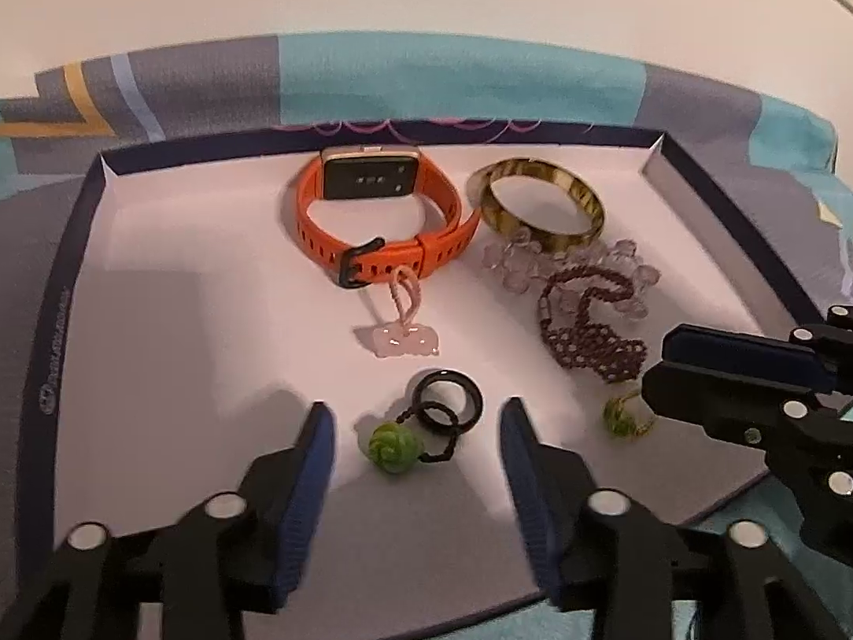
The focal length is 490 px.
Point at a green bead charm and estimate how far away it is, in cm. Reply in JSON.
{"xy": [396, 447], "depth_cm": 12.9}
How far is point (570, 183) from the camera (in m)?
0.236
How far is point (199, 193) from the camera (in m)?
0.194
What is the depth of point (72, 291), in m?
0.134
